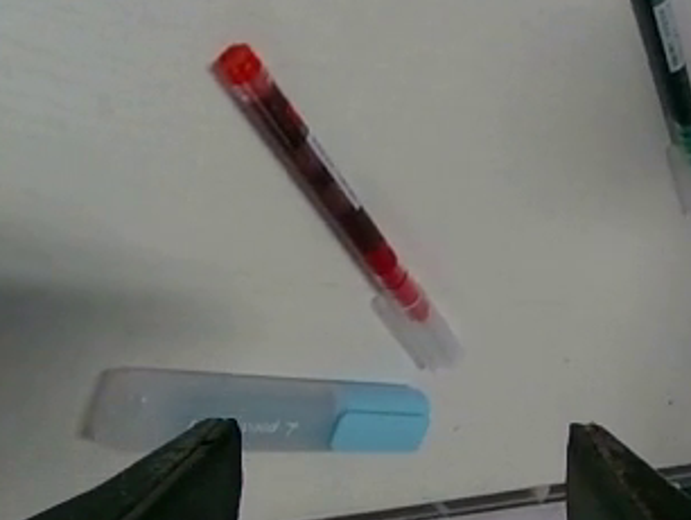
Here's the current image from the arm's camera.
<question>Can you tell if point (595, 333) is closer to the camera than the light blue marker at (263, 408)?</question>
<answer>No.</answer>
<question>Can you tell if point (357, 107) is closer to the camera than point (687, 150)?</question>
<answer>Yes.</answer>
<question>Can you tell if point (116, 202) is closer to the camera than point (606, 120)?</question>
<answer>Yes.</answer>
